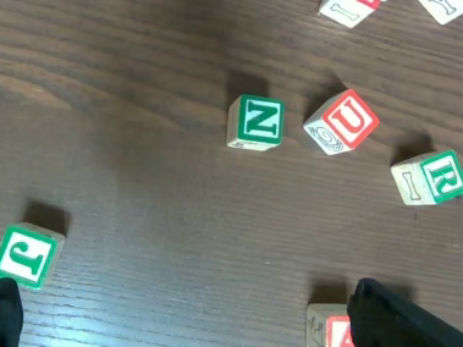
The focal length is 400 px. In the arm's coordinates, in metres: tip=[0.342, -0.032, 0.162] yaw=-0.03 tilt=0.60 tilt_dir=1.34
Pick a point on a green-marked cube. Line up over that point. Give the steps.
Green-marked cube: pixel (31, 244)
Going straight down, the gripper lands at: (144, 246)
Offset right in the picture ≈ -0.066 m
Offset up in the picture ≈ 0.003 m
Picture right, in the arm's axes = (cos(yaw), sin(yaw)) = (cos(-0.03), sin(-0.03)) = (1.000, -0.030)
Picture up, in the arm's axes = (-sin(yaw), cos(yaw)) = (0.030, 1.000)
Move = offset right · picture right + offset up · picture up = -0.066 · (1.000, -0.030) + 0.003 · (0.030, 1.000) = (-0.066, 0.005) m
Goal = tip + move = (0.342, -0.032) + (-0.066, 0.005) = (0.276, -0.027) m
Length of the move = √((-0.066)² + 0.005²) = 0.066 m
Lined up before moving (within 0.02 m)? 0.066 ≥ 0.02, so no
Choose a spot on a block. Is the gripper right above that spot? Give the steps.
Block: pixel (343, 120)
Going straight down, the gripper lands at: (144, 246)
Offset right in the picture ≈ 0.125 m
Offset up in the picture ≈ 0.083 m
Picture right, in the arm's axes = (cos(yaw), sin(yaw)) = (cos(-0.03), sin(-0.03)) = (1.000, -0.030)
Picture up, in the arm's axes = (-sin(yaw), cos(yaw)) = (0.030, 1.000)
Move = offset right · picture right + offset up · picture up = 0.125 · (1.000, -0.030) + 0.083 · (0.030, 1.000) = (0.127, 0.079) m
Goal = tip + move = (0.342, -0.032) + (0.127, 0.079) = (0.469, 0.047) m
Length of the move = √(0.127² + 0.079²) = 0.150 m
Lined up (within 0.02 m)? 0.150 ≥ 0.02, so no
